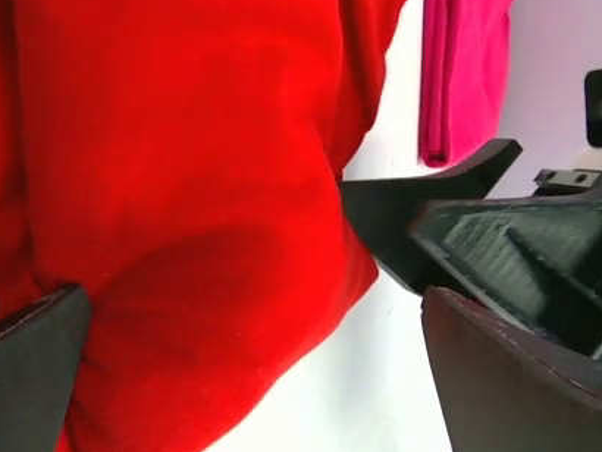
Depth check: which is nearer the camera, the spot at pixel (263, 41) or the pink shirt at pixel (466, 19)?
A. the pink shirt at pixel (466, 19)
B. the spot at pixel (263, 41)
=> B
Camera distance of the spot at pixel (149, 325)?
A. 6.0 in
B. 3.7 in
=> A
distance from camera to the spot at pixel (403, 256)?
A. 22.8 in
B. 5.7 in
C. 11.4 in
D. 45.5 in
=> C
Give me the depth of the spot at pixel (502, 323).
A. 4.9 in
B. 2.6 in
=> A
Is the distance from the camera to the spot at pixel (225, 311) smaller than the distance from the camera to the spot at pixel (11, 93)?
A. No
B. Yes
=> A
How far back from the lens is the spot at pixel (131, 103)?
A. 8.8 in
B. 14.3 in
C. 23.3 in
D. 5.4 in
=> D
